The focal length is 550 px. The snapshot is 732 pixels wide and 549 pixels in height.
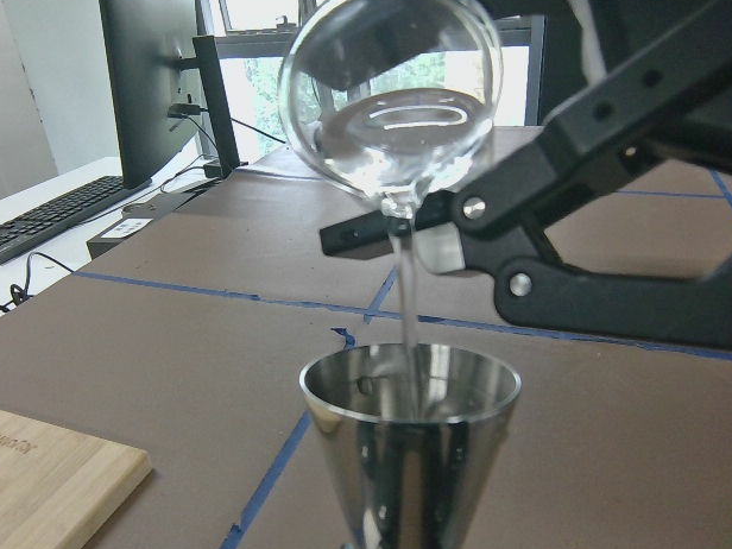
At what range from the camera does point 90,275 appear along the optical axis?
687mm

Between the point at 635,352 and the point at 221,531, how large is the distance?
36.5cm

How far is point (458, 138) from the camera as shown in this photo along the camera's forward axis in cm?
14.2

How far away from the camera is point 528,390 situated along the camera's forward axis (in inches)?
17.59

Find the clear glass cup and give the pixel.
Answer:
(391, 105)

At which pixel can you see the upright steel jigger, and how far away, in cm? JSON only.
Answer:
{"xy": [409, 455], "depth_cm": 15.3}

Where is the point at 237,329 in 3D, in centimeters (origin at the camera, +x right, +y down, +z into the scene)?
(-13.0, 5.6, 55.6)

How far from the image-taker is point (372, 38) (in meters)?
0.139

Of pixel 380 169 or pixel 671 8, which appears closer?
pixel 671 8

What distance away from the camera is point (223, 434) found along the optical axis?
42.5 cm

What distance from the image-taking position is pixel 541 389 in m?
0.447

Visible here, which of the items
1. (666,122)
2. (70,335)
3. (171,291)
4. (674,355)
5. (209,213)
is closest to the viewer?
(666,122)

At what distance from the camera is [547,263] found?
0.457 feet

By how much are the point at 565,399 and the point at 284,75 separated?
372 millimetres

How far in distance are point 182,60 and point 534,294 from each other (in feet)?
3.473

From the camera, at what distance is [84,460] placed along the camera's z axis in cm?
38.5

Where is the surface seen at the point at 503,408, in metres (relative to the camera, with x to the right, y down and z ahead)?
(0.039, 0.039, 0.159)

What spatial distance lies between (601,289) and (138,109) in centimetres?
88.2

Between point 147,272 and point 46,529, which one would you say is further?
point 147,272
